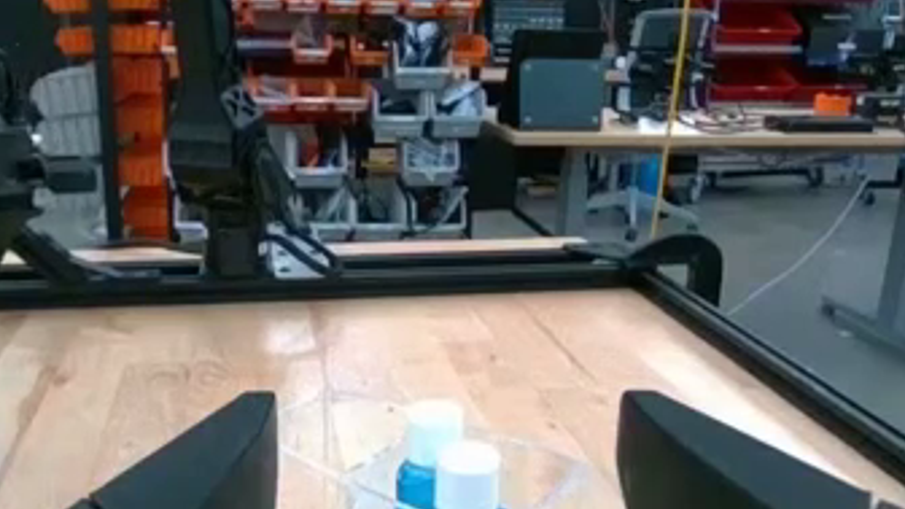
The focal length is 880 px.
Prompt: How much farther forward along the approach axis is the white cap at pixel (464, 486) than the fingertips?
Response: 16.2 centimetres

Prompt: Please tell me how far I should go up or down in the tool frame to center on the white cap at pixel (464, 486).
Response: 11.8 centimetres down

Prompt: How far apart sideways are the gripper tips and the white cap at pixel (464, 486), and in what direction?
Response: 2.3 centimetres right

